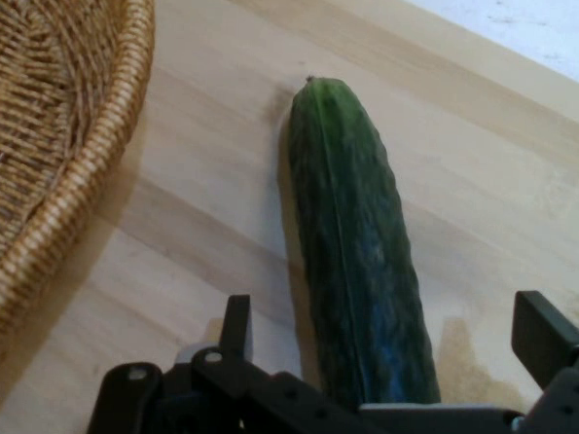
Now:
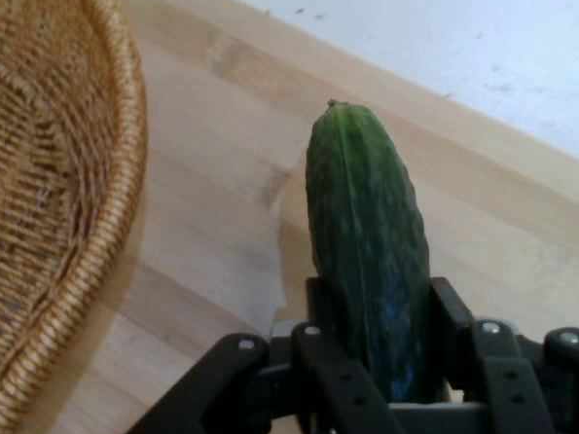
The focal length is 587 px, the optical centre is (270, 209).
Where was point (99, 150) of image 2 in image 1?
[98, 61]
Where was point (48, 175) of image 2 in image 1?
[43, 86]
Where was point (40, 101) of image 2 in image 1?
[35, 14]
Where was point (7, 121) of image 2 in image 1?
[0, 32]
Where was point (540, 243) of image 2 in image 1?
[548, 165]
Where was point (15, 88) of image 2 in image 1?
[9, 0]
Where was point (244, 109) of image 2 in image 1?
[248, 30]
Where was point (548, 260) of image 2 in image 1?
[556, 181]
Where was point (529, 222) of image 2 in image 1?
[537, 144]
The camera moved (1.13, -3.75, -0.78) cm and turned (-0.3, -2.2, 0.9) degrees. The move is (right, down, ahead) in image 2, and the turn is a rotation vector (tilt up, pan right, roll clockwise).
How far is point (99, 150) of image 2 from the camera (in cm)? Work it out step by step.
In image 1: (98, 61)
Lens distortion: small
Corrected for the turn = (98, 61) rotated by (0.3, 2.2, -0.9) degrees = (120, 62)
Shift in y = 62 - 150 = -88 px
Pixels from centre = 62 - 209 = -147 px
Depth = (focal length * move down - pixels from centre * move ahead) / shift = (587 * (-3.75) - (-147) * (-0.78)) / (-88) = (-2201.25 - 114.66) / (-88) = -2315.91 / (-88) = 26.3 cm
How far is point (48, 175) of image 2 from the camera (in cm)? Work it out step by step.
In image 1: (43, 86)
Lens distortion: small
Corrected for the turn = (43, 86) rotated by (0.3, 2.2, -0.9) degrees = (66, 88)
Shift in y = 88 - 175 = -87 px
Pixels from centre = 88 - 209 = -121 px
Depth = (focal length * move down - pixels from centre * move ahead) / shift = (587 * (-3.75) - (-121) * (-0.78)) / (-87) = (-2201.25 - 94.38) / (-87) = -2295.63 / (-87) = 26.4 cm
